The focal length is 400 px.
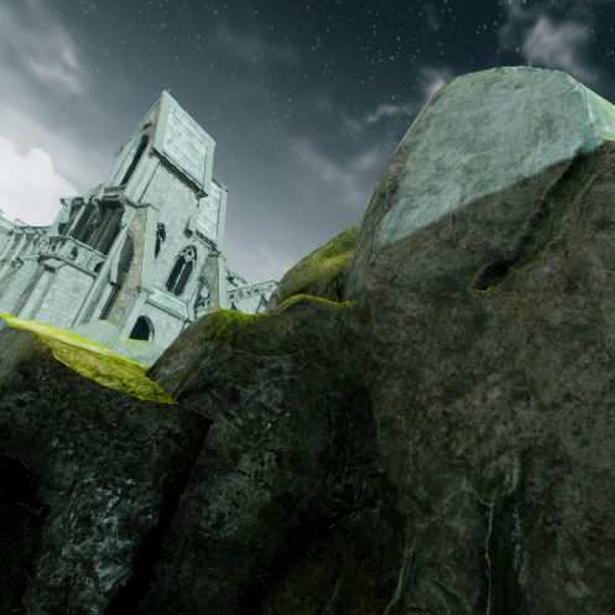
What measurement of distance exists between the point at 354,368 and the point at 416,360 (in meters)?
0.45

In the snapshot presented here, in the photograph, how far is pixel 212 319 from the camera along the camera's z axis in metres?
3.03

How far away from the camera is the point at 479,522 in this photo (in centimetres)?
189

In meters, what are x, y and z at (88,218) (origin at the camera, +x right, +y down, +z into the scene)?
(-17.53, -7.13, 32.27)

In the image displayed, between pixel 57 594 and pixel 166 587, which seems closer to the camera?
pixel 57 594

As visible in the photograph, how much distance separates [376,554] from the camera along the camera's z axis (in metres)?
2.20

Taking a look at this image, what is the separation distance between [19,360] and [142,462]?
0.91 metres

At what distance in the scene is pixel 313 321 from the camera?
9.58 feet

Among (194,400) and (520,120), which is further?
(520,120)

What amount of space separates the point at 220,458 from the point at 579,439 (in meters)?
2.03

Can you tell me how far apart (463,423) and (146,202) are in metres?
30.4

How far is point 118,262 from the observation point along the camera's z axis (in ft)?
89.4

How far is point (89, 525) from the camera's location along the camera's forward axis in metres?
2.24

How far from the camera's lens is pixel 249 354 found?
2731mm

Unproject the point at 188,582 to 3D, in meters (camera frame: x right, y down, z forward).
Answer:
(-0.71, 1.66, 2.39)

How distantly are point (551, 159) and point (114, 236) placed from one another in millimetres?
32005

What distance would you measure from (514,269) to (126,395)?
257 centimetres

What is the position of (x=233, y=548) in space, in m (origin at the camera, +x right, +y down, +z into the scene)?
(-0.46, 1.50, 2.46)

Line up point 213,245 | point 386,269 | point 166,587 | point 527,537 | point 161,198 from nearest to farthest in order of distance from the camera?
point 527,537, point 166,587, point 386,269, point 161,198, point 213,245

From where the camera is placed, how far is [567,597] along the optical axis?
173 cm

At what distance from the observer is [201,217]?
1297 inches

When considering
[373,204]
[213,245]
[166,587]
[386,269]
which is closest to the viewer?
[166,587]

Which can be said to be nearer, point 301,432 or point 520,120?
point 301,432
